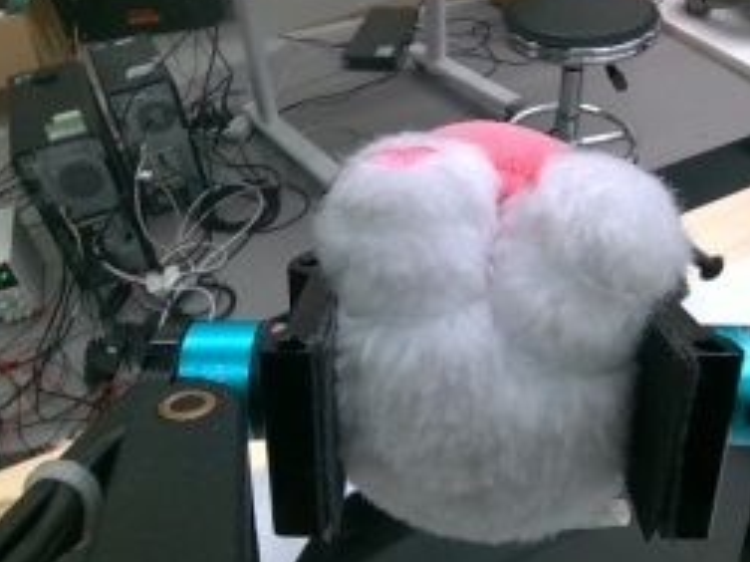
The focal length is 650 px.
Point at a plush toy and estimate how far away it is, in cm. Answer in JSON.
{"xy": [503, 246], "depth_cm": 8.4}
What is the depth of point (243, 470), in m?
0.06
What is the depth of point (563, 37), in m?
1.24
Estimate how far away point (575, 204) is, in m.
0.08
